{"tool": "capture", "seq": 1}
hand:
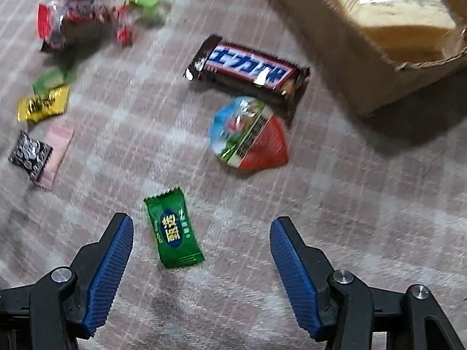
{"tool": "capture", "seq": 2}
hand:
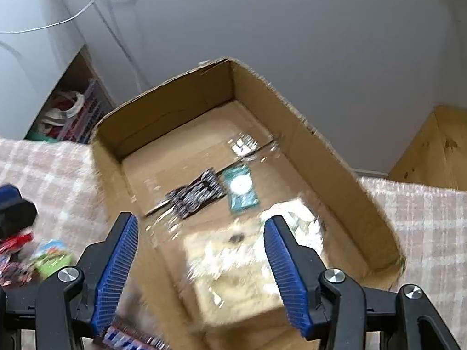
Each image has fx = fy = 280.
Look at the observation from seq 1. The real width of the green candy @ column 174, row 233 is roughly 2.4 cm.
